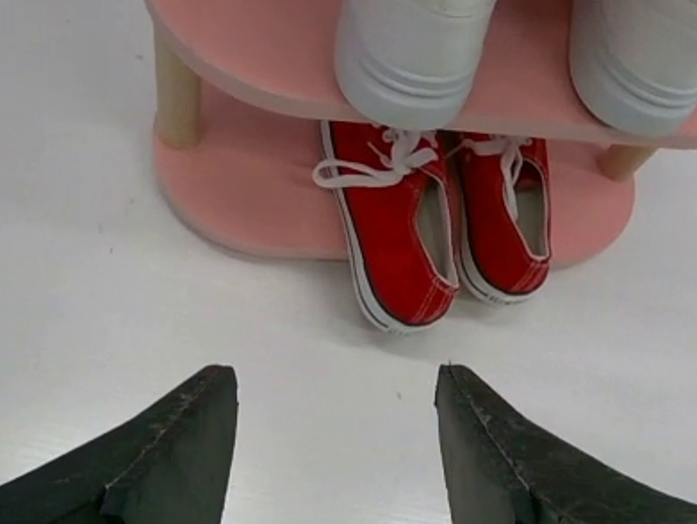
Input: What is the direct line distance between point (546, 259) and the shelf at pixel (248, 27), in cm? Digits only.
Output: 24.0
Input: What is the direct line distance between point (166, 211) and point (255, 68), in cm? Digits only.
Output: 20.1
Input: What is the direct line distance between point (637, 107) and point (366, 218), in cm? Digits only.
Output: 18.7
